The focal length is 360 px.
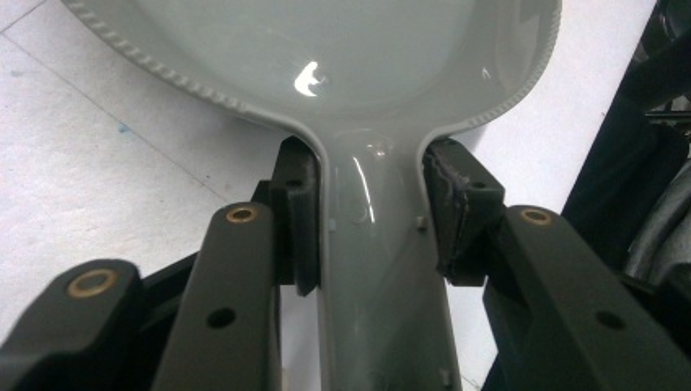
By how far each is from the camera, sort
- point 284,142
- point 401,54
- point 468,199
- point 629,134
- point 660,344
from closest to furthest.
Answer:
1. point 660,344
2. point 468,199
3. point 284,142
4. point 401,54
5. point 629,134

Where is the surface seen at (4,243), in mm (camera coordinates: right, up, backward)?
(-94, -13, -97)

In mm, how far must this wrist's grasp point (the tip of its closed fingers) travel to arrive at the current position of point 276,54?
52

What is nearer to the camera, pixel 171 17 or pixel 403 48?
pixel 171 17

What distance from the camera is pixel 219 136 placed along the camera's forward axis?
4.71 inches

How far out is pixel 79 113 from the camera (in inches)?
4.28

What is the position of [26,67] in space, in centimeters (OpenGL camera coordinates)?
(-9.7, 3.9, -10.7)

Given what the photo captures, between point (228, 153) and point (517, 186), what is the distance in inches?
4.78

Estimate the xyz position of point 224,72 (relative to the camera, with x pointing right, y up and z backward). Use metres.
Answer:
(-0.038, 0.038, -0.109)

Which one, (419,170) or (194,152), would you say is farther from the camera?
(194,152)

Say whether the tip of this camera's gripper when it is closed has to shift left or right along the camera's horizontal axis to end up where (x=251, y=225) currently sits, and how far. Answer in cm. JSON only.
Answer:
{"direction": "left", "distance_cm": 2.4}

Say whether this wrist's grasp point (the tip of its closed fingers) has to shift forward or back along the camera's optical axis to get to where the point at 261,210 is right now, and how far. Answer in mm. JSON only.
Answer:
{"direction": "back", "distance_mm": 29}

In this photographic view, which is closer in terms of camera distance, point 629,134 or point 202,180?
point 202,180

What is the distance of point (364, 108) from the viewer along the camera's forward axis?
124 mm

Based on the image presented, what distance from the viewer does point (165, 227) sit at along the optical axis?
0.11 metres

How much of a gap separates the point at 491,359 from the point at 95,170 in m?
0.16

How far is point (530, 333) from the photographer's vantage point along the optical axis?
0.06 metres

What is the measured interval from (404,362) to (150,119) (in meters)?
0.10

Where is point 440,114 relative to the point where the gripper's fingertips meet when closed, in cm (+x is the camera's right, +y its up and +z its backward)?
(2.6, 2.1, -0.5)

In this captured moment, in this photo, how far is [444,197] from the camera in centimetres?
8.6

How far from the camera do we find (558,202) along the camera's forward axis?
162 mm

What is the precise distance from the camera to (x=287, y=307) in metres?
0.12

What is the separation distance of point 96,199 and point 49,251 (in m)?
0.02

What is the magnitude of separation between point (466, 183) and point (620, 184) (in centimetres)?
28.5

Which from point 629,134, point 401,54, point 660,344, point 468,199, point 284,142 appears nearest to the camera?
point 660,344

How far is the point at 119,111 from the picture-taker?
0.11m

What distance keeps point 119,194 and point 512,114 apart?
0.16m
